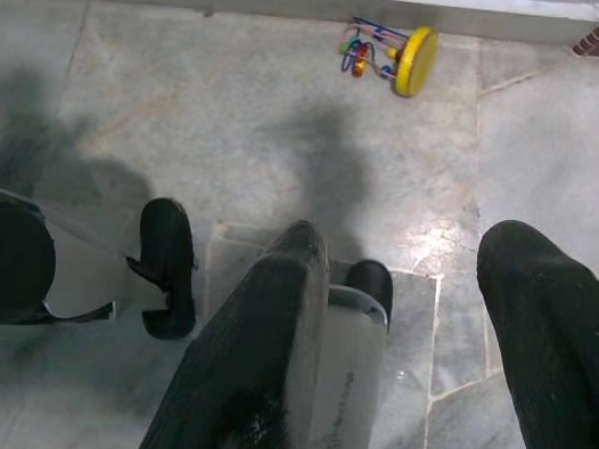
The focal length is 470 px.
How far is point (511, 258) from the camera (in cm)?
8.4
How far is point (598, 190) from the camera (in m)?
0.640
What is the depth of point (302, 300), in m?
0.068
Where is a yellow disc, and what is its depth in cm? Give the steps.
Position in the image: (419, 52)
Edge pixels: (406, 95), (426, 27)
Apparent span = sqrt((426 - 406)^2 + (95 - 27)^2) = 71 px
Physical span ≈ 8.5 cm
Distance = focal length * physical span / apparent span = 470 * 8.5 / 71 = 56.3 cm
